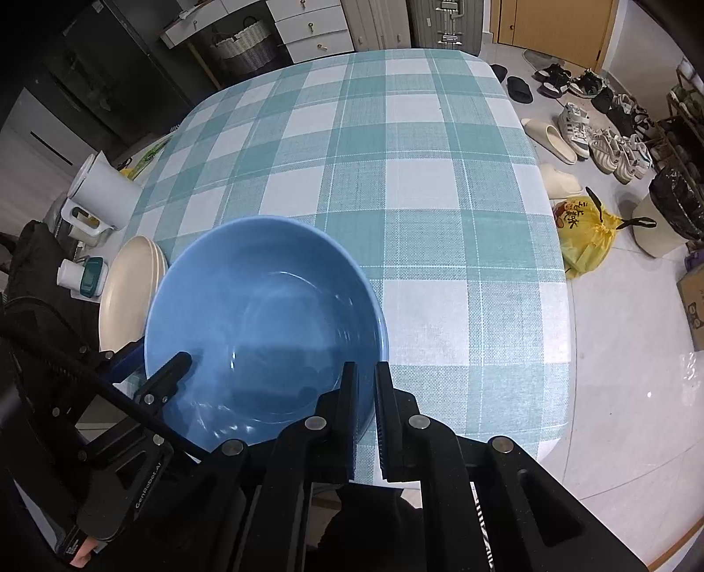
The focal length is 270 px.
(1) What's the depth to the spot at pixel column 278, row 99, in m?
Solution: Approximately 0.366 m.
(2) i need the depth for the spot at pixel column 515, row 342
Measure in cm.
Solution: Approximately 21.4 cm.
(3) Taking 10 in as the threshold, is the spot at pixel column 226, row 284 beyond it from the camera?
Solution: Nope.
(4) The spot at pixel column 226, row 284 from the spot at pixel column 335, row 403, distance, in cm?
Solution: Approximately 14.4 cm.
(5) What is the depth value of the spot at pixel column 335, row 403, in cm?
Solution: Approximately 9.0 cm.
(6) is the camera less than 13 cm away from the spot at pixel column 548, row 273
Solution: Nope.
